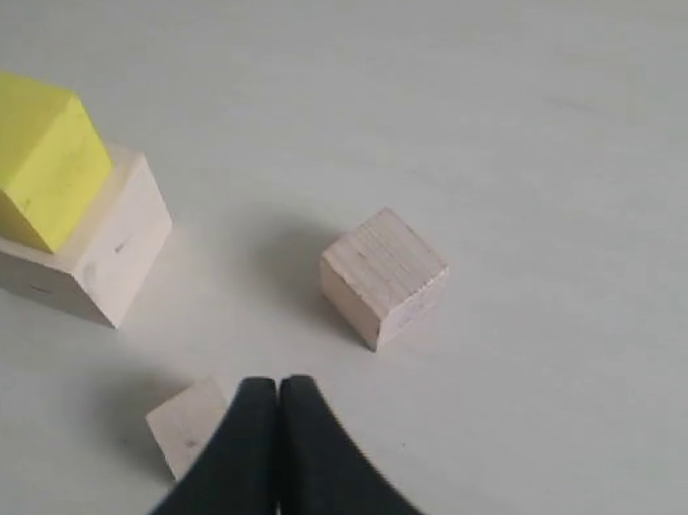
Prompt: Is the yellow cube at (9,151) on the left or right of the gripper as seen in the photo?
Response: left

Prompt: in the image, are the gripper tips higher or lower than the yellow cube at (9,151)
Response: lower

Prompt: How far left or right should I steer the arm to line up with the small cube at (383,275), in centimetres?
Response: 6.0 cm to the right

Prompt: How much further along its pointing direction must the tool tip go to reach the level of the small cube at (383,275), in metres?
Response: ~0.209 m

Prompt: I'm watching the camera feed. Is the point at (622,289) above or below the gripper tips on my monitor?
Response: above

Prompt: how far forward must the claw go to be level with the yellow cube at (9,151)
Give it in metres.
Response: ~0.184 m

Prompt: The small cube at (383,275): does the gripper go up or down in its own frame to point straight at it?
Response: down

